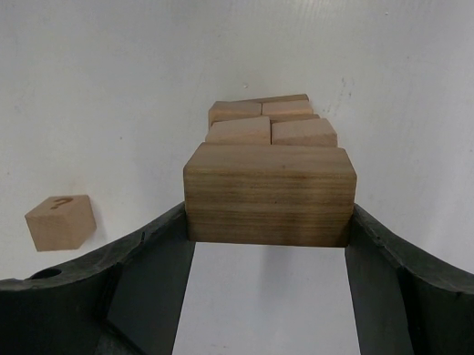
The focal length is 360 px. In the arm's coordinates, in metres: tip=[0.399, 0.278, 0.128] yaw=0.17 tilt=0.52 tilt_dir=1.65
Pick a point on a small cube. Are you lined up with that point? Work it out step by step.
Small cube: pixel (242, 131)
Going straight down, the gripper lands at: (269, 209)
Error right in the image ≈ -0.013 m
Error up in the image ≈ 0.026 m
Image right, in the arm's axes = (cos(yaw), sin(yaw)) = (cos(0.17), sin(0.17)) = (0.986, 0.169)
Image up, in the arm's axes = (-sin(yaw), cos(yaw)) = (-0.169, 0.986)
Move = error right × image right + error up × image up = -0.013 × (0.986, 0.169) + 0.026 × (-0.169, 0.986) = (-0.017, 0.023) m
New position = tip + move = (0.399, 0.278) + (-0.017, 0.023) = (0.382, 0.301) m
Distance to move = √((-0.017)² + 0.023²) = 0.029 m
Lined up (within 0.02 m)? 0.029 ≥ 0.02, so no
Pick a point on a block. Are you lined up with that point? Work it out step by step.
Block: pixel (61, 222)
Going straight down, the gripper lands at: (269, 209)
Error right in the image ≈ -0.142 m
Error up in the image ≈ -0.052 m
Image right, in the arm's axes = (cos(yaw), sin(yaw)) = (cos(0.17), sin(0.17)) = (0.986, 0.169)
Image up, in the arm's axes = (-sin(yaw), cos(yaw)) = (-0.169, 0.986)
Move = error right × image right + error up × image up = -0.142 × (0.986, 0.169) + (-0.052) × (-0.169, 0.986) = (-0.131, -0.075) m
New position = tip + move = (0.399, 0.278) + (-0.131, -0.075) = (0.268, 0.203) m
Distance to move = √((-0.131)² + (-0.075)²) = 0.151 m
Lined up (within 0.02 m)? 0.151 ≥ 0.02, so no
